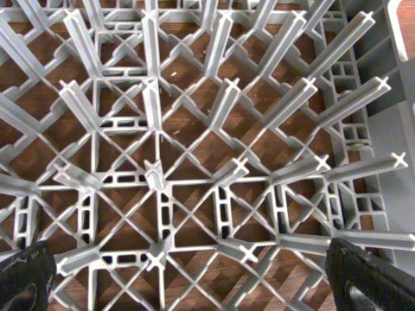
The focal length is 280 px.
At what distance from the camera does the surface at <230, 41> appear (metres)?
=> Its depth is about 0.280m.
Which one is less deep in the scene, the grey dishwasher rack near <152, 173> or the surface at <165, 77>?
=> The nearer one is the grey dishwasher rack near <152, 173>.
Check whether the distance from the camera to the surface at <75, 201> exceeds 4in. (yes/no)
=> Yes
